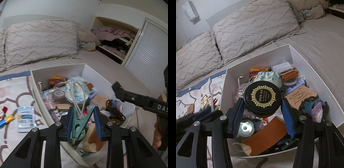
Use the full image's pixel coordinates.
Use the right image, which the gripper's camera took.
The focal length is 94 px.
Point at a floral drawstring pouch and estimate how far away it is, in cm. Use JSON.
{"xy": [269, 76], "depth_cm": 26.8}
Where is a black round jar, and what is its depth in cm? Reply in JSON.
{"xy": [263, 98], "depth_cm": 11.1}
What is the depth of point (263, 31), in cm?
60.6
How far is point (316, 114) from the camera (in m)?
0.152
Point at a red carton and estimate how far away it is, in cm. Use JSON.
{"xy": [252, 74], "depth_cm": 32.8}
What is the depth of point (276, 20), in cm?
58.5
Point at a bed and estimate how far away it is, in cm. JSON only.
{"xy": [337, 51], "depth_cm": 35.0}
